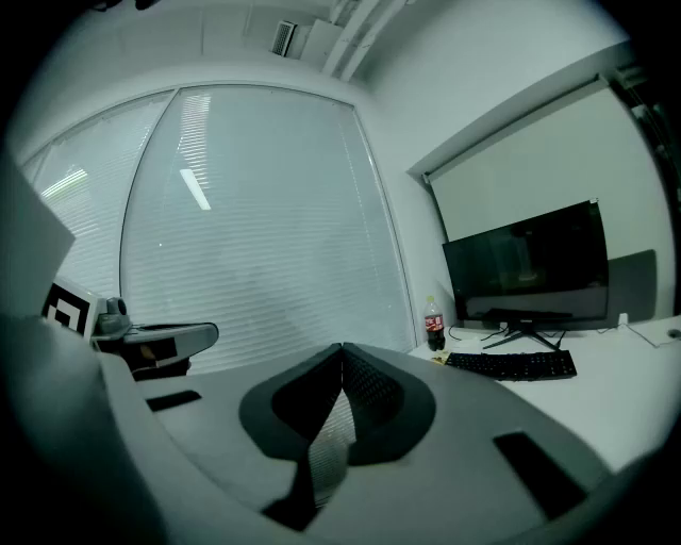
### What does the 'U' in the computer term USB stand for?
Universal

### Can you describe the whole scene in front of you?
I'm looking through a wide, fisheye view at a pale office-like room with large glass panels and blinds. On the right is a white desk with computer equipment and a drink, and a grey gripper fills the lower part of the view. The colours are muted and the corners of the image are dark.

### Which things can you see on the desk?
A monitor, a keyboard and a bottle of dark drink

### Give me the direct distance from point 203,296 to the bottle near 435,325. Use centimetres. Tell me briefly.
~90.6 cm

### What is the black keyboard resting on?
The keyboard is resting on the white desk.

